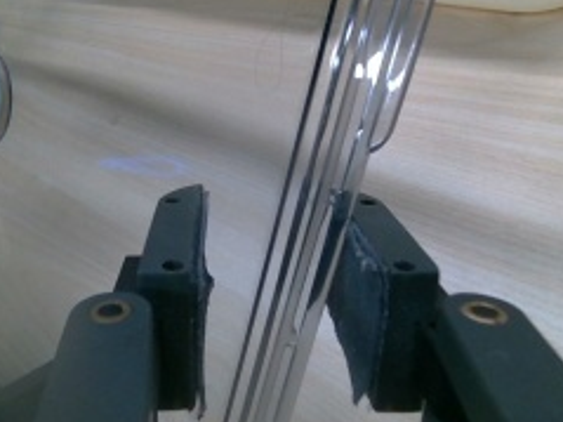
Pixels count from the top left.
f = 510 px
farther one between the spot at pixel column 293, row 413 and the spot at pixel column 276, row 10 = The spot at pixel column 276, row 10.
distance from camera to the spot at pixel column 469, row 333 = 7 centimetres.
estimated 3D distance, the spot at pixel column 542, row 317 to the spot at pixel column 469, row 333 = 8 centimetres.
